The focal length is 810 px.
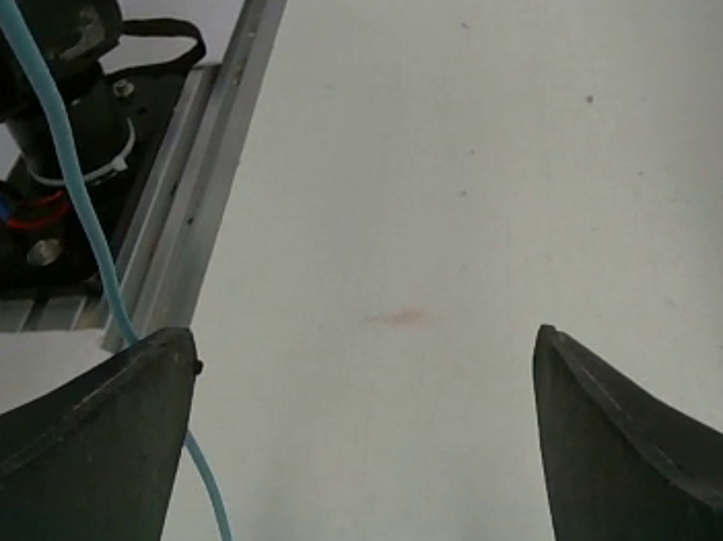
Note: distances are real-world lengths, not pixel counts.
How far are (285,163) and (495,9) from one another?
19.6 cm

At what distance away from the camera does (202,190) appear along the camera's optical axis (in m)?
0.49

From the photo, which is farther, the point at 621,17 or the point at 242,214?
the point at 621,17

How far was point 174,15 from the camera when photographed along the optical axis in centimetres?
62.6

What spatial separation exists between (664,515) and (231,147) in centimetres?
45.4

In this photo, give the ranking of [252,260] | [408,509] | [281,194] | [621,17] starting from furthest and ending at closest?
[621,17] → [281,194] → [252,260] → [408,509]

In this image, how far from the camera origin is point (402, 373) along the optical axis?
359 millimetres

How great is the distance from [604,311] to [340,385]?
0.12 m

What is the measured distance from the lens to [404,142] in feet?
1.54

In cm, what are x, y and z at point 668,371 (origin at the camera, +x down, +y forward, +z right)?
(4.2, 33.5, 12.9)

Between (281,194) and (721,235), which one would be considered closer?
(721,235)

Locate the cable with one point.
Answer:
(54, 107)

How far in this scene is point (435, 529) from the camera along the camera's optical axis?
0.31 m

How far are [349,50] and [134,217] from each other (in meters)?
0.19

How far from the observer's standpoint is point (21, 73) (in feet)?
1.31

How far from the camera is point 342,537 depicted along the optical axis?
312 mm

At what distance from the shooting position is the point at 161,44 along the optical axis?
59.0 centimetres

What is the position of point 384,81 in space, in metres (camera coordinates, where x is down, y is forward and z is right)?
(-0.122, 0.516, 0.015)
